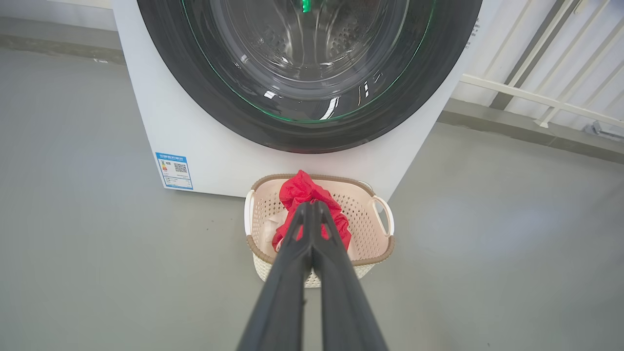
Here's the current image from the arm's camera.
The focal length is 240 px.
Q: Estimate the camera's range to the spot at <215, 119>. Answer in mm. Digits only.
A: 464
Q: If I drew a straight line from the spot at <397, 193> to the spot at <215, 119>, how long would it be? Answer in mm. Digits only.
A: 575
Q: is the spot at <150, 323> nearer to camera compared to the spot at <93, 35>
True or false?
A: true
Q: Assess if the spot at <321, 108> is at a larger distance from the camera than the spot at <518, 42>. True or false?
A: false
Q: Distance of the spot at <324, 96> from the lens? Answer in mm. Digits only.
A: 445
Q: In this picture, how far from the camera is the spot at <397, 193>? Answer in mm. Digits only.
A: 757
